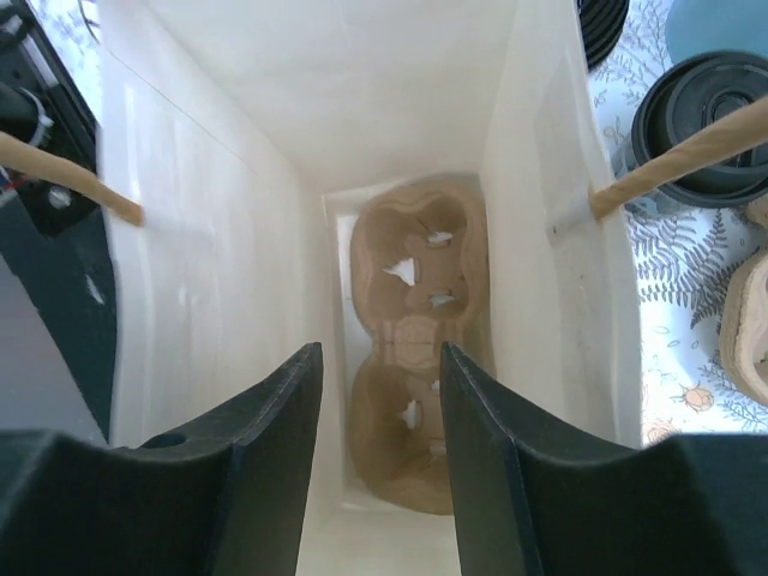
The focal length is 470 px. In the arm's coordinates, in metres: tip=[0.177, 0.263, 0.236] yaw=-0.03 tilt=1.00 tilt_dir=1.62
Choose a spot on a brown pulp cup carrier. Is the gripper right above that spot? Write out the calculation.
Brown pulp cup carrier: at (396, 417)
Where the gripper would land: (416, 354)
Offset right in the picture ≈ -0.015 m
Offset up in the picture ≈ -0.046 m
Picture right, in the arm's axes = (cos(yaw), sin(yaw)) = (cos(-0.03), sin(-0.03)) = (1.000, -0.030)
Picture up, in the arm's axes = (-sin(yaw), cos(yaw)) = (0.030, 1.000)
Move = offset right · picture right + offset up · picture up = -0.015 · (1.000, -0.030) + (-0.046) · (0.030, 1.000) = (-0.016, -0.046) m
New position = tip + move = (0.177, 0.263) + (-0.016, -0.046) = (0.161, 0.217) m
Distance to move = √((-0.016)² + (-0.046)²) = 0.049 m
Lined up (within 0.02 m)? 0.049 ≥ 0.02, so no
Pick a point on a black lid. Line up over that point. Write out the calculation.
Black lid: at (711, 84)
Where the gripper would land: (416, 354)
Offset right in the picture ≈ 0.169 m
Offset up in the picture ≈ 0.147 m
Picture right, in the arm's axes = (cos(yaw), sin(yaw)) = (cos(-0.03), sin(-0.03)) = (1.000, -0.030)
Picture up, in the arm's axes = (-sin(yaw), cos(yaw)) = (0.030, 1.000)
Move = offset right · picture right + offset up · picture up = 0.169 · (1.000, -0.030) + 0.147 · (0.030, 1.000) = (0.173, 0.142) m
New position = tip + move = (0.177, 0.263) + (0.173, 0.142) = (0.350, 0.405) m
Distance to move = √(0.173² + 0.142²) = 0.224 m
Lined up to begin with (within 0.02 m)? 0.224 ≥ 0.02, so no
